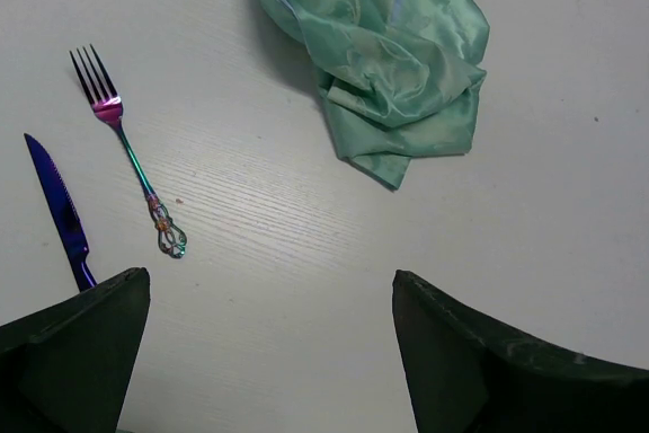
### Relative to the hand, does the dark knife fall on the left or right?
Left.

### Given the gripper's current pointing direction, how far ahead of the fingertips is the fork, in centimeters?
26.3cm.

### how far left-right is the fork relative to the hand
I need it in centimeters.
Left: 16.0cm.

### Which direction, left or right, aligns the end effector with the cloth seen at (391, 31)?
Right.

